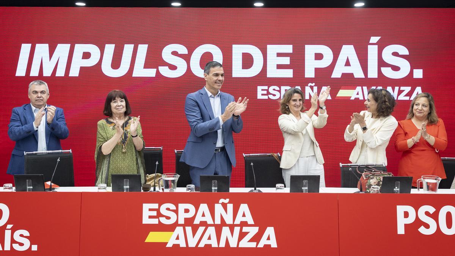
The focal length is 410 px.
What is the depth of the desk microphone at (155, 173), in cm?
268.0
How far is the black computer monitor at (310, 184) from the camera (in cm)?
249.6
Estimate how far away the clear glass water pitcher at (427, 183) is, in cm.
256.4
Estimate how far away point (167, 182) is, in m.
2.623
